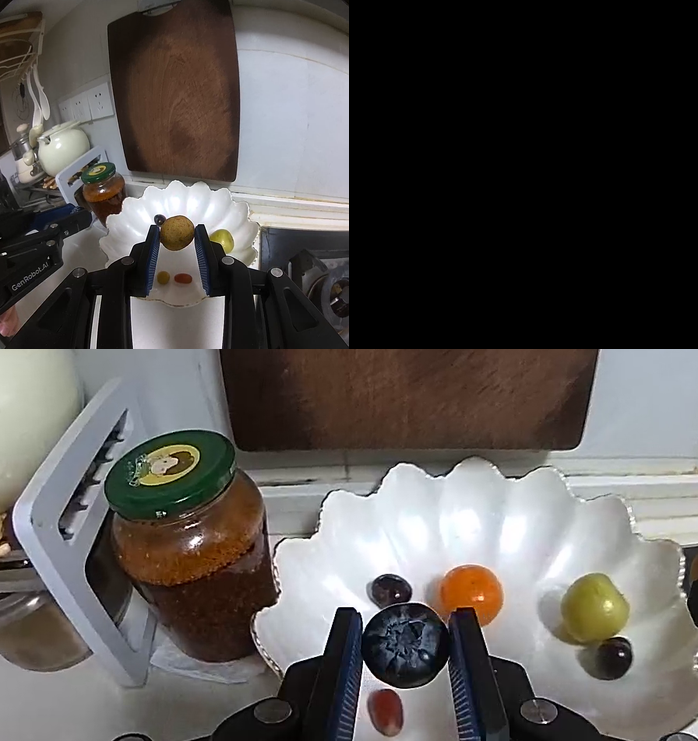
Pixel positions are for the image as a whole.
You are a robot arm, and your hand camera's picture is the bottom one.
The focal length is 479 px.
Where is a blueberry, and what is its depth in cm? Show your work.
Pixel: (406, 645)
Edges: (374, 677), (436, 615)
Size in the image = sqrt((436 - 374)**2 + (677 - 615)**2) = 88 px
Real size ~ 2.2 cm
Distance from the camera = focal length * real size / size in the image = 479 * 2.2 / 88 = 12.0 cm
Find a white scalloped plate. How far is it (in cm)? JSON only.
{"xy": [488, 501], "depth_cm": 38.8}
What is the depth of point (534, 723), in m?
0.074
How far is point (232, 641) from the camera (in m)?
0.295
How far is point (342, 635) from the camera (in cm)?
10.5
